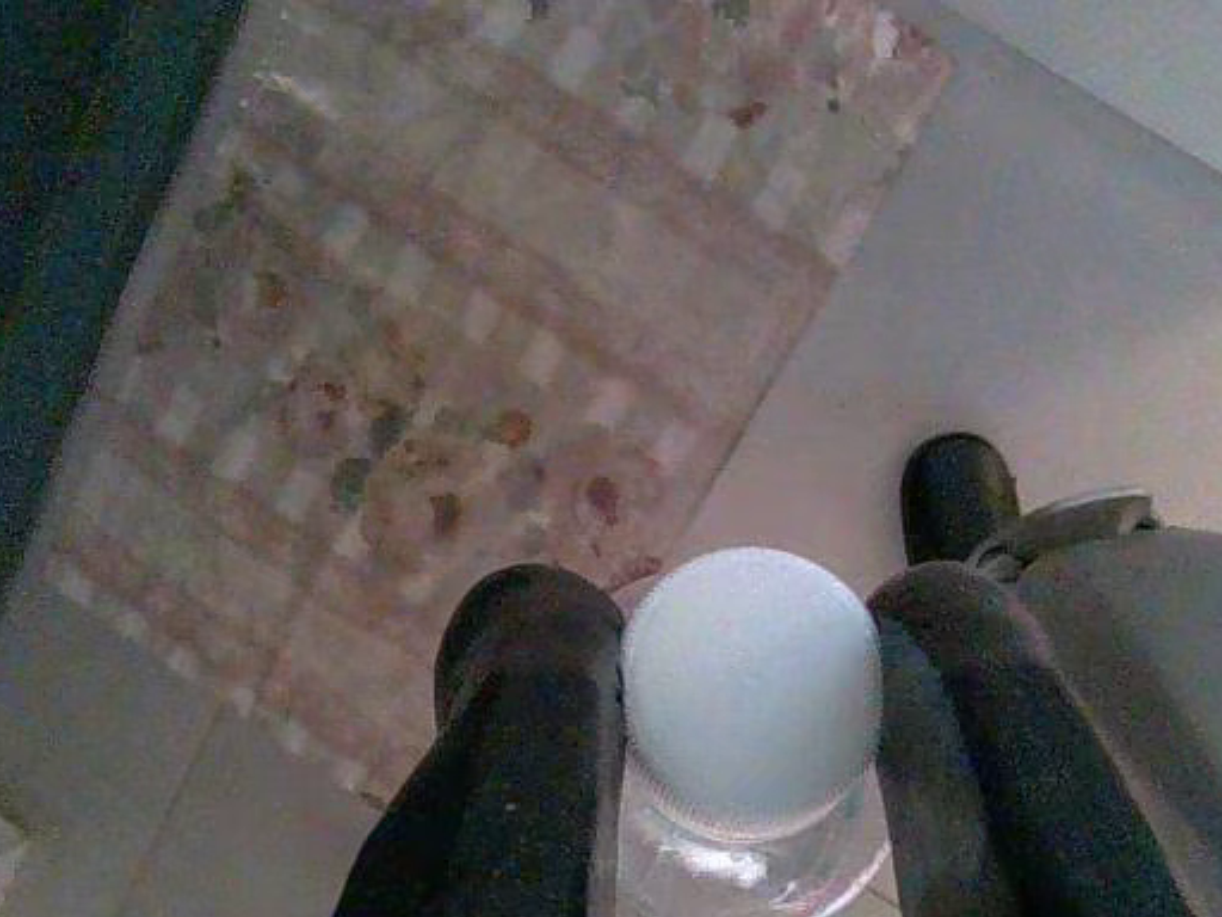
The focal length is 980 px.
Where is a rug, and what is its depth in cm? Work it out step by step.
Position in the image: (507, 256)
Endpoints: (206, 148), (722, 462)
Apparent size = sqrt((722 - 206)^2 + (462 - 148)^2) = 604 px
Real size ≈ 40.3 cm
Depth = focal length * real size / apparent size = 980 * 40.3 / 604 = 65.4 cm
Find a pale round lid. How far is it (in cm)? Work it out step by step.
Position in the image: (750, 662)
Endpoints: (751, 548), (751, 822)
Apparent size = 822 - 548 = 274 px
Real size ≈ 2.7 cm
Depth = focal length * real size / apparent size = 980 * 2.7 / 274 = 9.7 cm
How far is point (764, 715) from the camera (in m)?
0.094
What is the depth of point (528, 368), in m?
0.640
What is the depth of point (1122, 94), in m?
0.540
